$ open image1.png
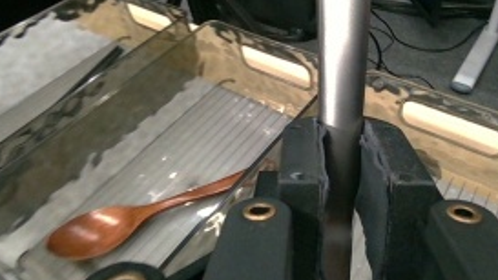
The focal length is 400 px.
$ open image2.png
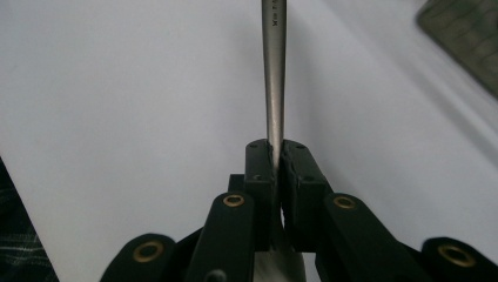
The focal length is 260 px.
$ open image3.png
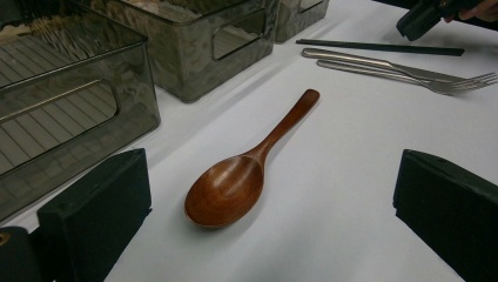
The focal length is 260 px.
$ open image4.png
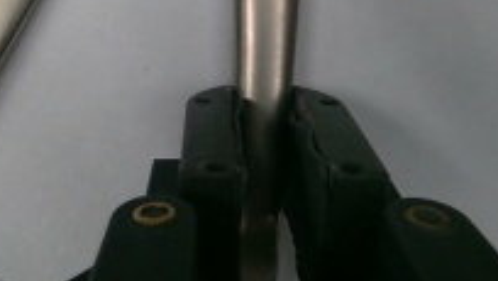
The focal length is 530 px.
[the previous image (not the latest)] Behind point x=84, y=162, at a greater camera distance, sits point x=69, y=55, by 102 mm.
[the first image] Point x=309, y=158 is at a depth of 79 mm.
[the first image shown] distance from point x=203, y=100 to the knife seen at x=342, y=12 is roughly 354 mm
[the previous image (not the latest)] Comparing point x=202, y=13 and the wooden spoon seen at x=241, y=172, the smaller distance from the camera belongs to the wooden spoon seen at x=241, y=172.
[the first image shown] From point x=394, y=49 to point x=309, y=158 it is 1560 mm.
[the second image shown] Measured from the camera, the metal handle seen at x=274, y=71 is 90 mm away.
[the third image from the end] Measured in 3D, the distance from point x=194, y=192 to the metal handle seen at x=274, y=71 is 87 mm.
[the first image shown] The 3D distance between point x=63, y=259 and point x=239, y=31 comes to 243 mm.
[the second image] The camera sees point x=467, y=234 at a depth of 132 mm.
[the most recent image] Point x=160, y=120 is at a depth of 104 mm.
